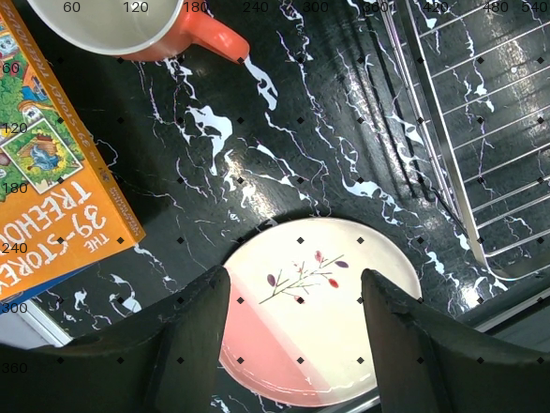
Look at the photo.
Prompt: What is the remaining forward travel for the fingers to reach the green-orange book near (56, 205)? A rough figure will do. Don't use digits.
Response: nine centimetres

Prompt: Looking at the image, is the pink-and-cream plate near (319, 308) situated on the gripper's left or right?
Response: right

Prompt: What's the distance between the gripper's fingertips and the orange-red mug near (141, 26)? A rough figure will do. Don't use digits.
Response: twenty-four centimetres

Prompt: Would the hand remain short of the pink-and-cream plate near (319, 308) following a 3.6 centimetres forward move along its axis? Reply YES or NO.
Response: YES

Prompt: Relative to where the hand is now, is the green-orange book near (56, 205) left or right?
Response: left

